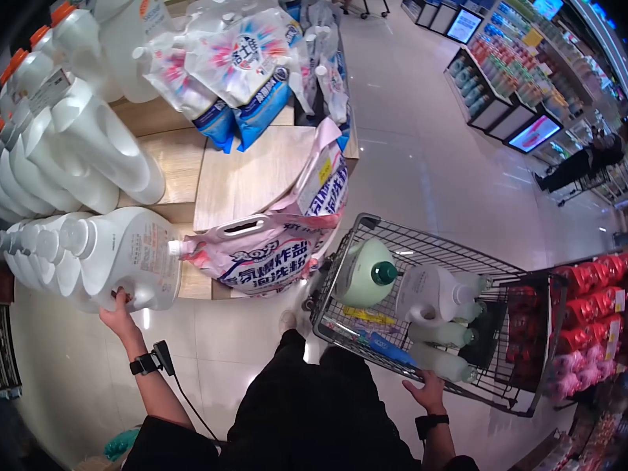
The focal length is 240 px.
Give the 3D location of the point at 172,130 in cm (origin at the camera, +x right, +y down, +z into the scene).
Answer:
(-35.8, -26.9, 49.5)

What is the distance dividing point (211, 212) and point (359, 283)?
1.320 feet

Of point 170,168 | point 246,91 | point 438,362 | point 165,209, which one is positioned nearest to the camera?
point 246,91

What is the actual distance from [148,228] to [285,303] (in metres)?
1.01

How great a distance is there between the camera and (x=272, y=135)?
504 mm

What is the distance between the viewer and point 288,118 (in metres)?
0.52

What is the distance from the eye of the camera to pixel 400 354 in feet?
2.38

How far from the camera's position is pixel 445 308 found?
0.64 m

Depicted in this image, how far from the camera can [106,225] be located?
297mm

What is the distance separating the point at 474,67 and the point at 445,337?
2694 millimetres

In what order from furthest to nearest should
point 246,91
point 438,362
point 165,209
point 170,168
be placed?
point 438,362 → point 165,209 → point 170,168 → point 246,91

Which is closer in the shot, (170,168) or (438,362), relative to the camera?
(170,168)

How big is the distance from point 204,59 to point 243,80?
9.5 cm

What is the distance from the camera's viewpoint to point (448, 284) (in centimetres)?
66.5

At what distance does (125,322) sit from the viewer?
308 mm

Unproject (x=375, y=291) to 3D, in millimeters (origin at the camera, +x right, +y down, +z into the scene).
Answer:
(163, 149, 616)

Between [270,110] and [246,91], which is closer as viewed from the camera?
[246,91]

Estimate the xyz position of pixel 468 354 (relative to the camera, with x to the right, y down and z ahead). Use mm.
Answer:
(594, 451, 701)

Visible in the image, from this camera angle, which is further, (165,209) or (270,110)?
(165,209)

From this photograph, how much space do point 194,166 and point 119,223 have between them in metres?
0.21

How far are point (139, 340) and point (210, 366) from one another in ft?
3.65

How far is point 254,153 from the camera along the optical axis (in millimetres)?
487

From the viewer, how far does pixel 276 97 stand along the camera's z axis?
0.46 metres
